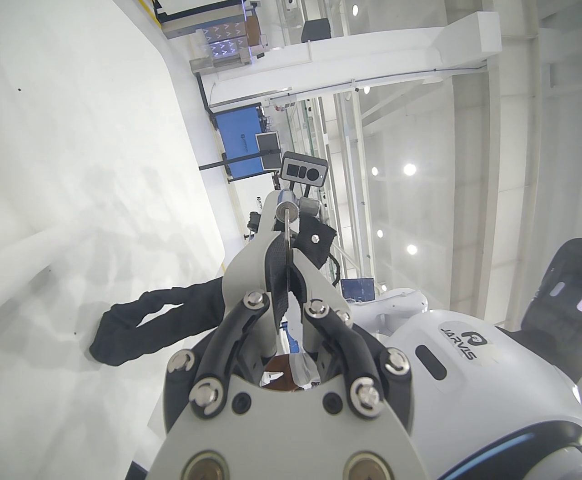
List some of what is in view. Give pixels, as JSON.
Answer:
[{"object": "thin flat key", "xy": [287, 236]}]

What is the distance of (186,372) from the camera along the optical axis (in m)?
0.07

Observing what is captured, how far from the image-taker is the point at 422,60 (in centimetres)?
340.1

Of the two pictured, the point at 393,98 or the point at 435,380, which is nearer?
the point at 435,380

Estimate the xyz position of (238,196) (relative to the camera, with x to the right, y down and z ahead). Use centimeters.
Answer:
(-99.9, -110.1, 469.9)

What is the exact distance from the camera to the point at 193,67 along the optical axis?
3552 millimetres

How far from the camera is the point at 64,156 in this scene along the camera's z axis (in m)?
0.21

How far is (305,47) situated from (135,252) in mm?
4690

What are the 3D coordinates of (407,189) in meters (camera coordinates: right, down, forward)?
(2.602, -1.225, 4.537)

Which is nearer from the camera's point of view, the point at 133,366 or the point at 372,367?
the point at 372,367

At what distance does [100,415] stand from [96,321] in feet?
0.28

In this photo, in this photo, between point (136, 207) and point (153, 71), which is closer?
point (136, 207)

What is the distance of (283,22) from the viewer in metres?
3.79

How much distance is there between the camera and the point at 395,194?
15.740 ft

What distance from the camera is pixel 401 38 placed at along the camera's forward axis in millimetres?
3323

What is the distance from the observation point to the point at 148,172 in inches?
14.95

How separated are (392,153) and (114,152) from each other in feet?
17.27

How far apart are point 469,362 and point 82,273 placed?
0.50 metres
